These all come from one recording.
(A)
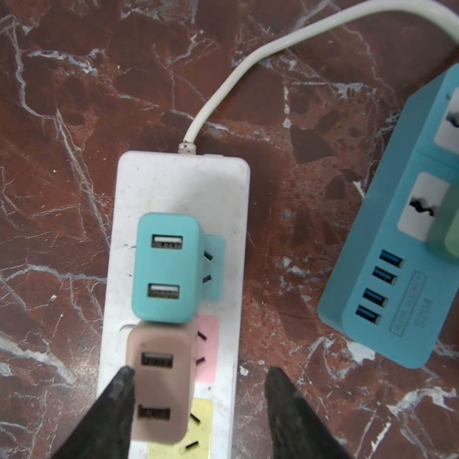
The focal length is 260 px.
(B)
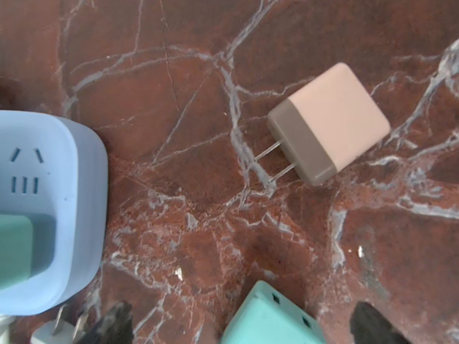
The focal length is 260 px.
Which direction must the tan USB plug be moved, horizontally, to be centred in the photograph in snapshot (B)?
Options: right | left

left

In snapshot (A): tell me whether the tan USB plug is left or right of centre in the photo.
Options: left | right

left

